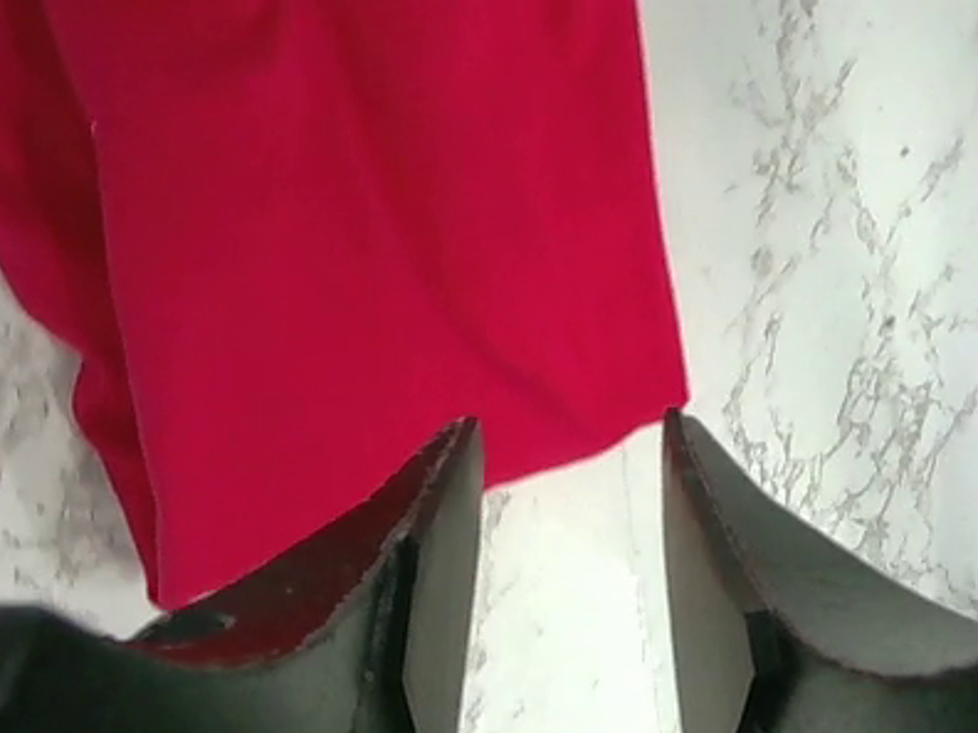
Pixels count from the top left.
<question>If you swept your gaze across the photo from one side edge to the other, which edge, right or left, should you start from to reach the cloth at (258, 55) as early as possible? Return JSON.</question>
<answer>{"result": "left"}</answer>
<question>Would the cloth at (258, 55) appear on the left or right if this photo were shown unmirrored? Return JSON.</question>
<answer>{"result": "left"}</answer>
